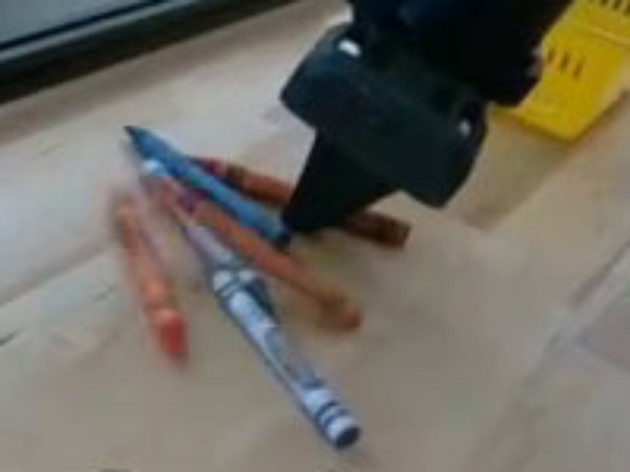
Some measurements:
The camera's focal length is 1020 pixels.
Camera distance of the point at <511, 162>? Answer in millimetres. About 497 mm.
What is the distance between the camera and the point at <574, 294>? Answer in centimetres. Looks like 40.4 cm.
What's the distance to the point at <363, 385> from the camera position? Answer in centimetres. I'd estimate 32.1 cm.
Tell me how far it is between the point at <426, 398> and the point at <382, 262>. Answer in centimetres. Around 7.6 cm.
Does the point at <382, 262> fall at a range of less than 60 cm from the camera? yes
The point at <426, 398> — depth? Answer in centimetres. I'd say 32.5 cm.
